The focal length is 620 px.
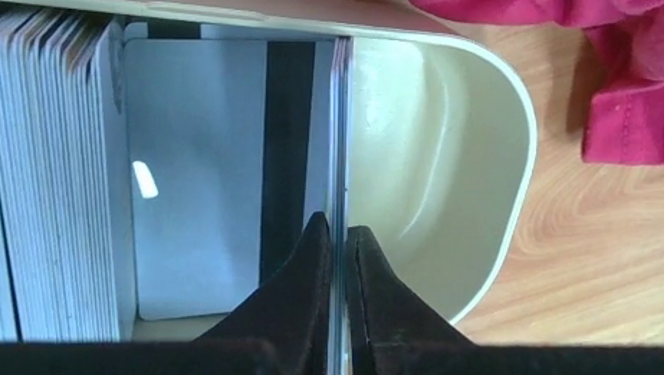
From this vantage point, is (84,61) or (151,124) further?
(151,124)

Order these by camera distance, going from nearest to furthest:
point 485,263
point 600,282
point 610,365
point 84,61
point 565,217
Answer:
1. point 610,365
2. point 84,61
3. point 485,263
4. point 565,217
5. point 600,282

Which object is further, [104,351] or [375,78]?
[375,78]

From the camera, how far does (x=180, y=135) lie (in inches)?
6.37

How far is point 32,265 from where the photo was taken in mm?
133

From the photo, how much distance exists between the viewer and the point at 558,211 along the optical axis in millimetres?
247

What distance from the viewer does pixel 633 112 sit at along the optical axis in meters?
0.204

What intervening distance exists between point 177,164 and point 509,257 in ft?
0.480

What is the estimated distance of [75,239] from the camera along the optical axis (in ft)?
0.436

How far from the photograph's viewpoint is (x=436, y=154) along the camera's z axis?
0.210m

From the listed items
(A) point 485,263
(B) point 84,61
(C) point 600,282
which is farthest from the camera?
(C) point 600,282

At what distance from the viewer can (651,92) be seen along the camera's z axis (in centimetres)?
20.0

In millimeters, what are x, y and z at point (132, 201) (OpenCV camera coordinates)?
(-53, 4, 167)

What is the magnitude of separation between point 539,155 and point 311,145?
10.3 centimetres

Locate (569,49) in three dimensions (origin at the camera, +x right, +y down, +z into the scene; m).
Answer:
(0.083, -0.048, 0.212)

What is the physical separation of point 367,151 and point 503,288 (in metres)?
0.097

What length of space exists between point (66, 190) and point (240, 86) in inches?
2.02

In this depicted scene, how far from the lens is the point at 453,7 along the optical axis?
0.158 m

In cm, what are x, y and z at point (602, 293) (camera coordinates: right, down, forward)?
(12.2, 4.8, 27.8)

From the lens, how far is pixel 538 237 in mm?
251

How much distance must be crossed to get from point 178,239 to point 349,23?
0.256ft

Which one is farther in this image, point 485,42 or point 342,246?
point 485,42

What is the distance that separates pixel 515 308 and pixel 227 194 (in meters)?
0.151
